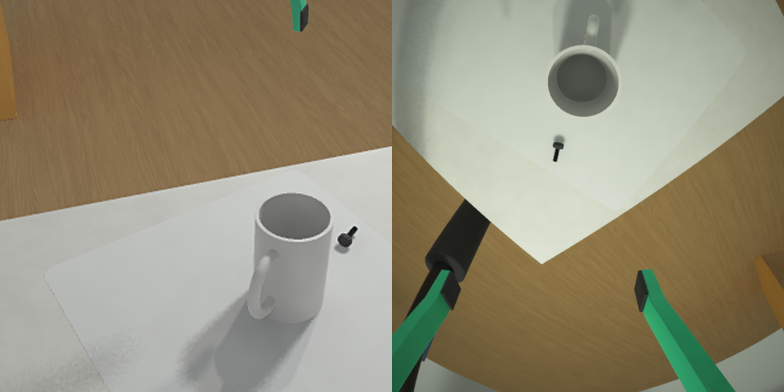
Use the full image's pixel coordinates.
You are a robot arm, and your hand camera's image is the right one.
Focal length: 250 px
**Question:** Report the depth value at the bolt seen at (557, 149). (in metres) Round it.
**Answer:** 0.3 m

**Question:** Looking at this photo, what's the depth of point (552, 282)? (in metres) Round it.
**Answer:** 1.8 m

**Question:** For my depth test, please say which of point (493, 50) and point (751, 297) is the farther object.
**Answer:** Point (751, 297)

